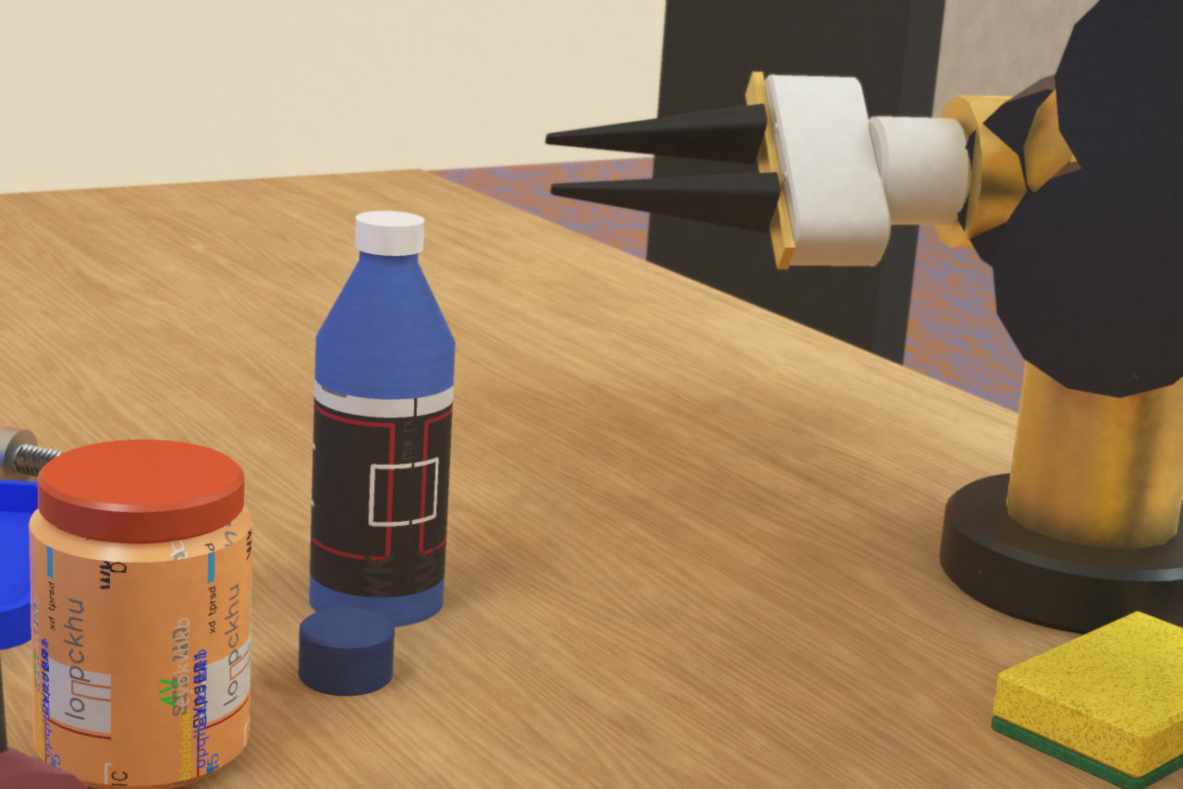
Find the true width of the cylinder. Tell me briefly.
About 3.9 centimetres, judging by the image.
